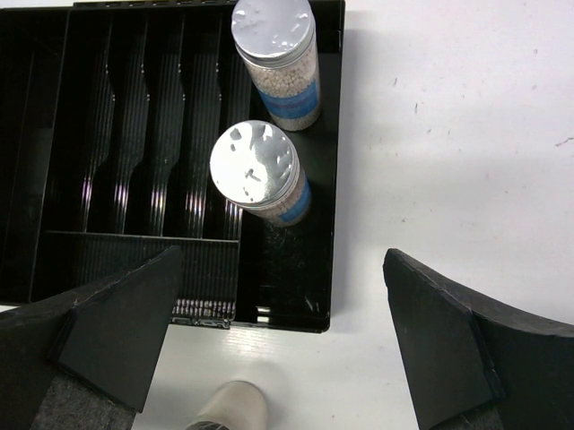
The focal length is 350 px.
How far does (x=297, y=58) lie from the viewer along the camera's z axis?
247 millimetres

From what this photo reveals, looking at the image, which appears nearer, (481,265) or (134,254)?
(481,265)

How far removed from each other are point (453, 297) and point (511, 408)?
0.03m

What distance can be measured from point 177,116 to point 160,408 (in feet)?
1.03

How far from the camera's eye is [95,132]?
39.9 centimetres

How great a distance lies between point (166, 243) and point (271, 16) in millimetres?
249

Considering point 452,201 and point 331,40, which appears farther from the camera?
point 331,40

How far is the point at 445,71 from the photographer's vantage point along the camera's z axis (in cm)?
37.5

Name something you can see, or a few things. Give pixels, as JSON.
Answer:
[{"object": "black tray", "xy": [126, 260]}]

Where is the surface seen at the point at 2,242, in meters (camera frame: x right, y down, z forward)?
(-0.331, 0.033, 0.395)

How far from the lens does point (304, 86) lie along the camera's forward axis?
0.29 metres

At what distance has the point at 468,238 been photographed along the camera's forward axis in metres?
0.35

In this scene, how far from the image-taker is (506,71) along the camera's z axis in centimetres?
36.8

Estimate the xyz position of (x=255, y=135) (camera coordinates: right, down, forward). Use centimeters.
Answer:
(-2.6, -5.1, 23.1)

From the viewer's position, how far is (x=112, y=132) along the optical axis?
1.292 feet

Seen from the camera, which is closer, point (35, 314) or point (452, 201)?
point (35, 314)

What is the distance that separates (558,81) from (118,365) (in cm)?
45.3

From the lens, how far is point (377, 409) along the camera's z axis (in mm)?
345
